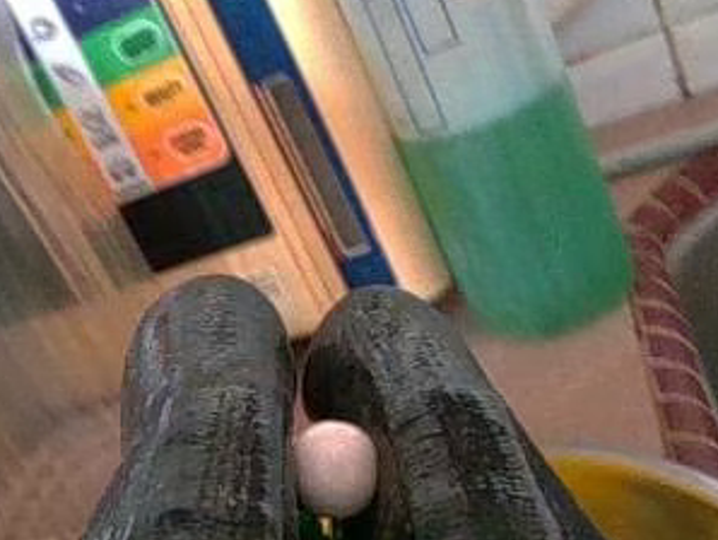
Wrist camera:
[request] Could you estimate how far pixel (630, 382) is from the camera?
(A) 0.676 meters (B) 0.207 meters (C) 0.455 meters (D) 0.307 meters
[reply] D
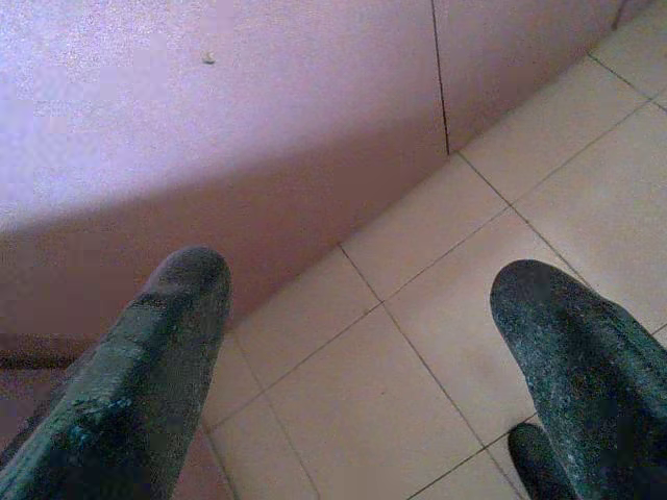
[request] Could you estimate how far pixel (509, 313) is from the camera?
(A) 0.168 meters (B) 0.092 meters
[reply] B
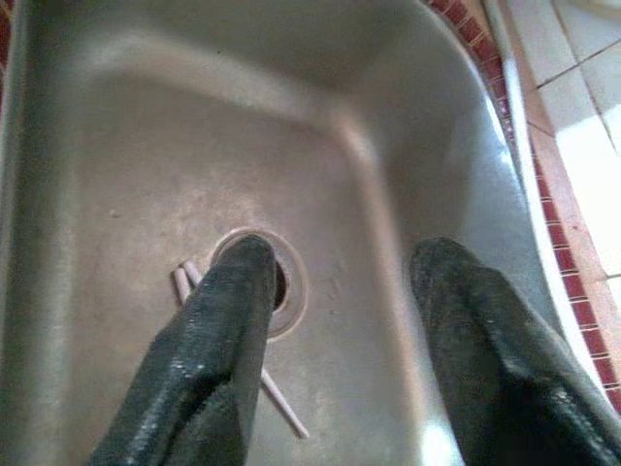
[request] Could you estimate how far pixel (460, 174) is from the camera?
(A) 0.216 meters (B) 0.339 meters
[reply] B
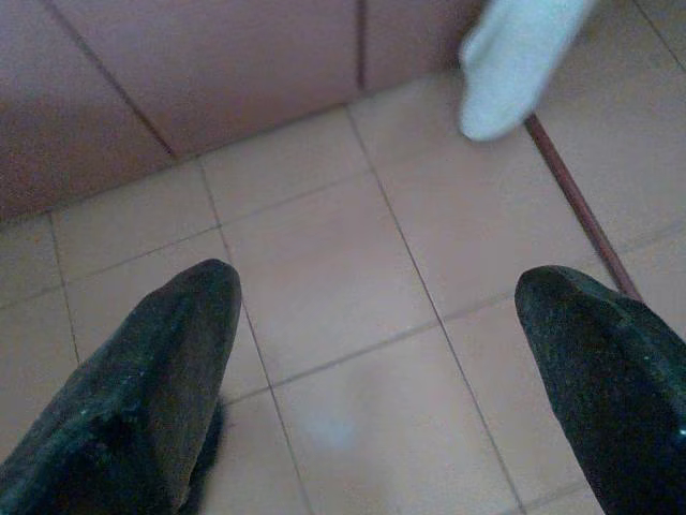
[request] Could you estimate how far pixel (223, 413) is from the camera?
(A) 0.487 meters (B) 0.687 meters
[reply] B
